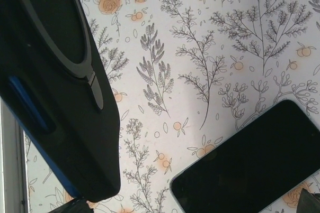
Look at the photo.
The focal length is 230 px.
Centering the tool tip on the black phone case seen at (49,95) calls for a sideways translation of 4 cm left.
